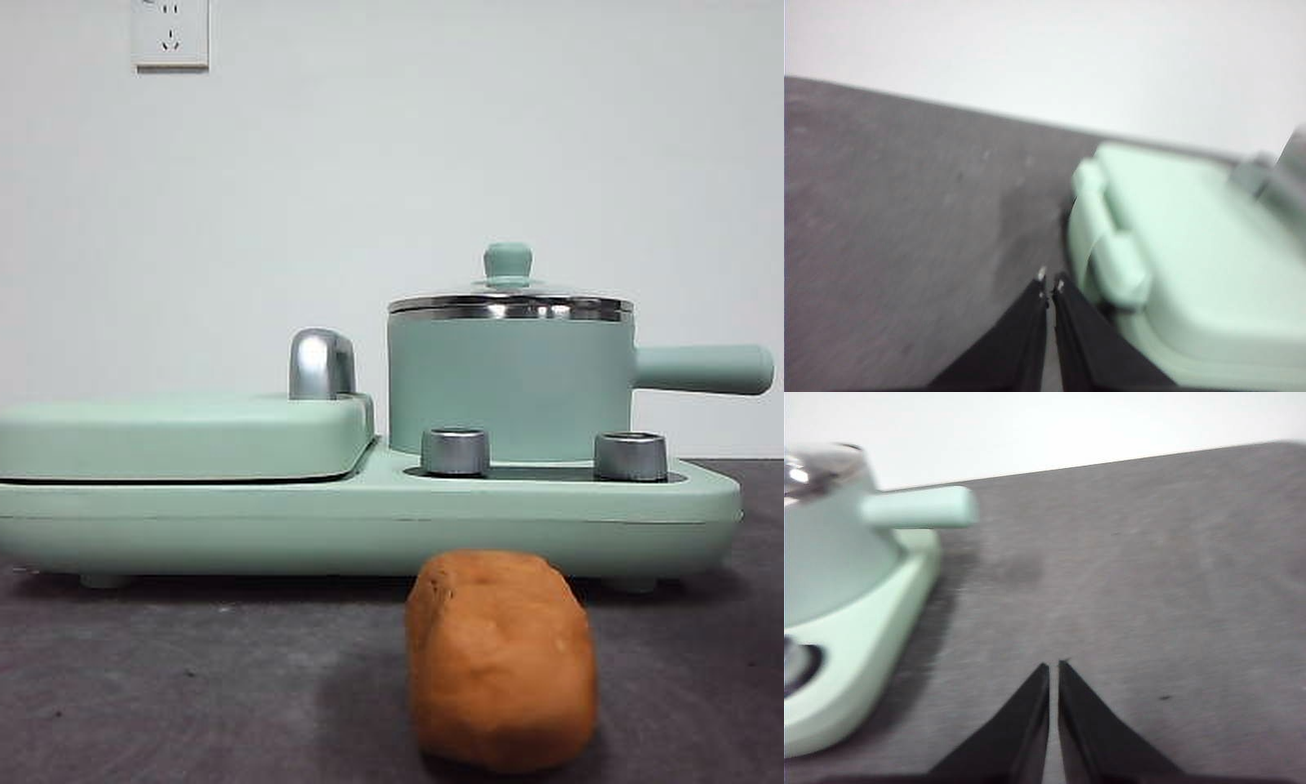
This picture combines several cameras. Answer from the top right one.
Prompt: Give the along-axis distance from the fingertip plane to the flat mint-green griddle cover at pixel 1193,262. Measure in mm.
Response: approximately 114 mm

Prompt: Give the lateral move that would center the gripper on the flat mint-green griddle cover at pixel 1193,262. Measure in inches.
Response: 3.7 in right

